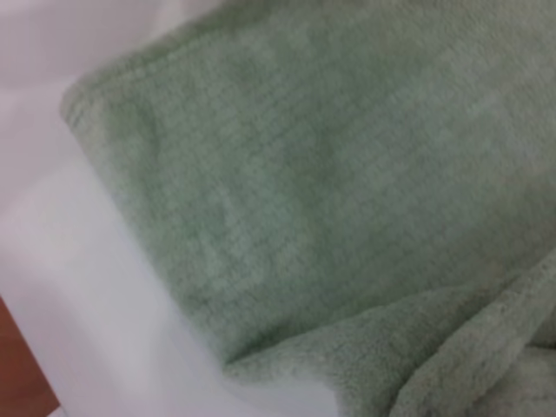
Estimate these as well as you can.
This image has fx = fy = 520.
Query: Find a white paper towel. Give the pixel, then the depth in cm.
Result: This image doesn't seem to have a white paper towel in it.
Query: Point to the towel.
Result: (330,174)
